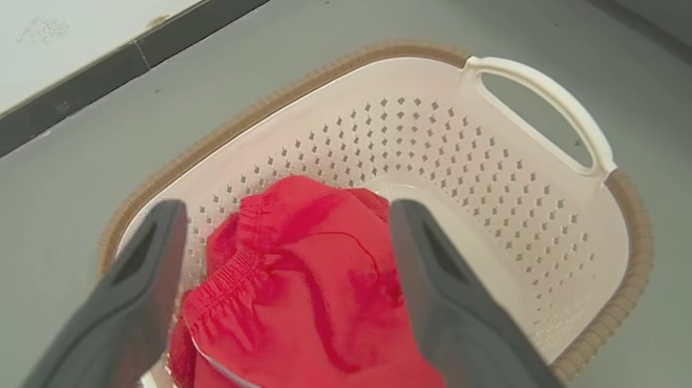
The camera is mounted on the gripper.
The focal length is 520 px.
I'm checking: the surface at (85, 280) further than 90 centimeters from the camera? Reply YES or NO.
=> NO
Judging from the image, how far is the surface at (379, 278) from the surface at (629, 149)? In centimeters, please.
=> Close to 30.9 centimeters.
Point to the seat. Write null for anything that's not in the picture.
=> null
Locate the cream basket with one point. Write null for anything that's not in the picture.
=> (550, 240)
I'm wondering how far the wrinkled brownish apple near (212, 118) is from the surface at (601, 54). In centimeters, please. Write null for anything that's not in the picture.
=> null
